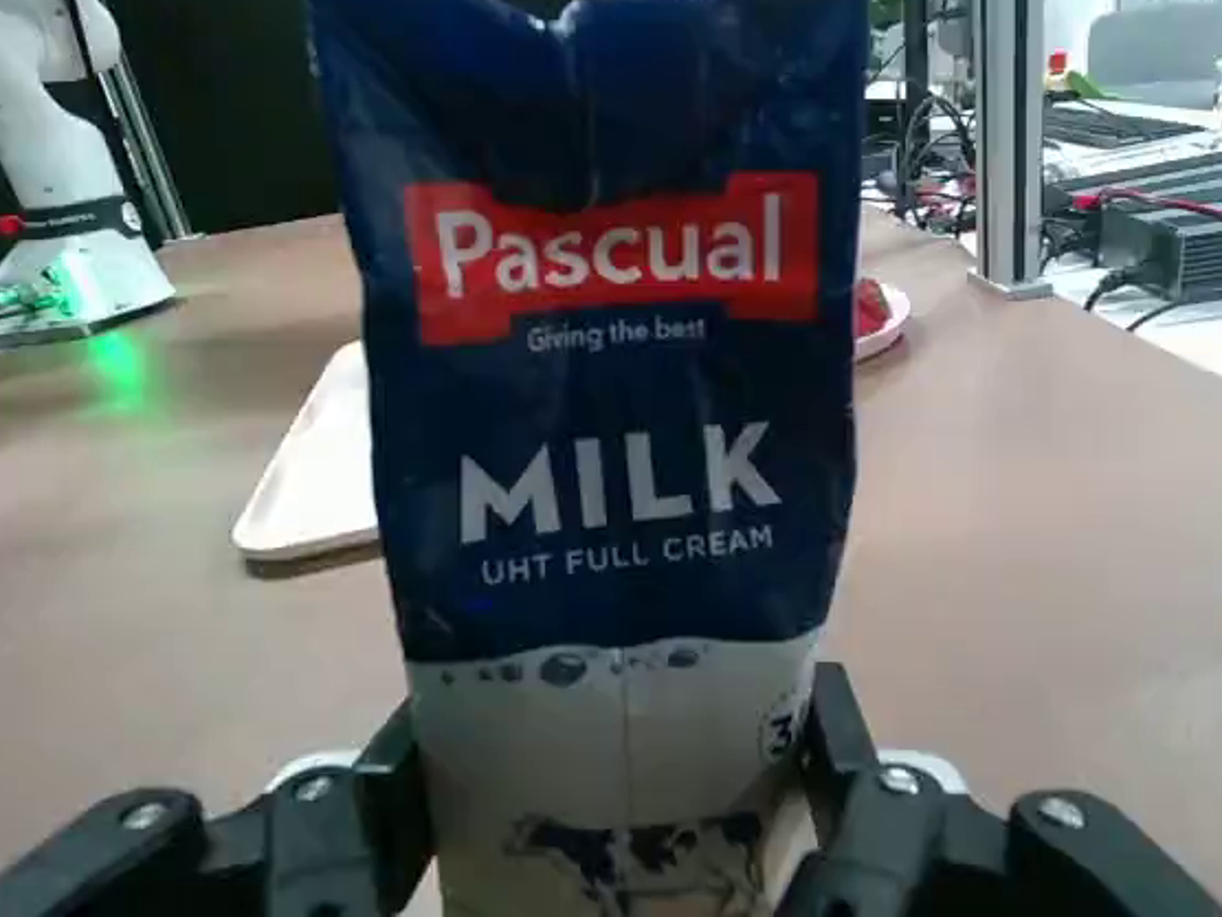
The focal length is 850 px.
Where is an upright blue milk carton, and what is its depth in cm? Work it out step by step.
Position in the image: (609, 434)
Endpoints: (373, 428), (854, 436)
Size in pixels = √((854 − 373)² + (436 − 428)²) = 481 px
Physical size ≈ 5.6 cm
Distance from the camera = focal length × physical size / size in pixels = 850 × 5.6 / 481 = 9.9 cm
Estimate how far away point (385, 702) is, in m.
0.348
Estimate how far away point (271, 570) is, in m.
0.458
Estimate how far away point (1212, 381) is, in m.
0.514
